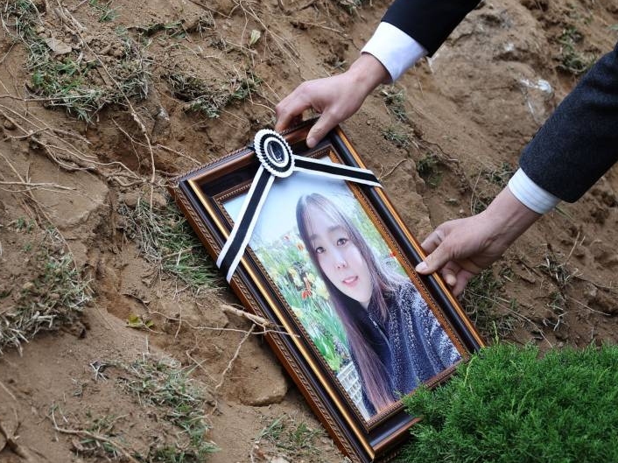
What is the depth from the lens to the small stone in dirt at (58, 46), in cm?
270.1
